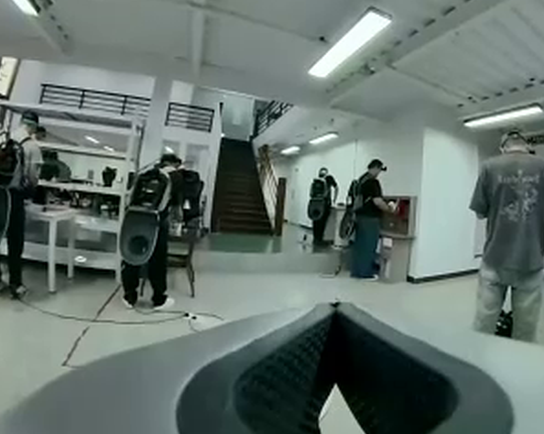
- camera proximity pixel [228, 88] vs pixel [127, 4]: pixel [127, 4]
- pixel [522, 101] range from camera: 2.52 meters
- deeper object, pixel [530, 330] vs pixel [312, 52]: pixel [312, 52]
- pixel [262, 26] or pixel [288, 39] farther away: pixel [288, 39]
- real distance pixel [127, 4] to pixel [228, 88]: 1.73 meters
